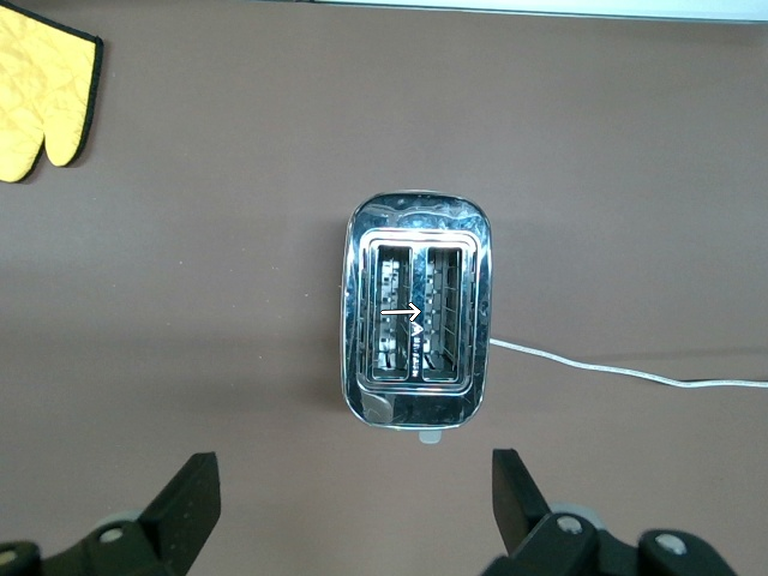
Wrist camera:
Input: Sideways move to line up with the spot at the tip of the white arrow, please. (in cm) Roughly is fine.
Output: right: 5
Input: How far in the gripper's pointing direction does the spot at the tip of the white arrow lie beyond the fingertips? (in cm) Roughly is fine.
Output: 32
